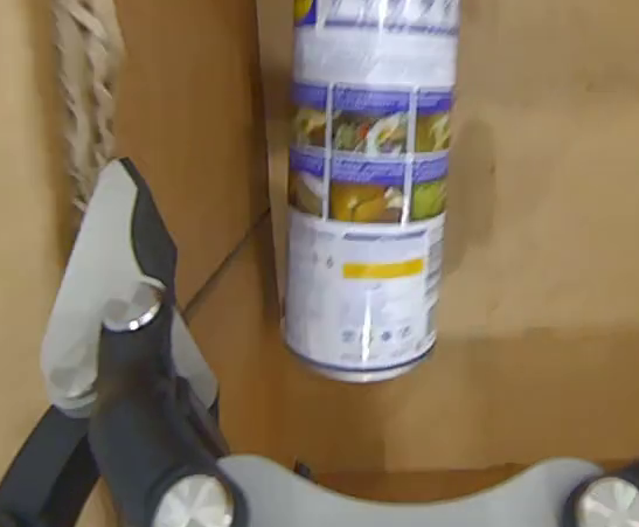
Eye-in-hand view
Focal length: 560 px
Q1. Compare the depth of the point at x=360, y=309 and the point at x=15, y=302. Which is farther?
A1. Probably the point at x=360, y=309.

Q2. Compare the depth of the point at x=189, y=122 and the point at x=155, y=48. Which is farther?
A2. Probably the point at x=189, y=122.

Q3. Compare the depth of the point at x=373, y=489 and the point at x=164, y=25. Which is farther?
A3. Probably the point at x=373, y=489.

Q4. what is distance between the point at x=164, y=25 and the point at x=373, y=489
A4. Estimated: 247 millimeters.

Q5. the depth at the point at x=313, y=51?
A5. Roughly 188 millimeters from the viewpoint.

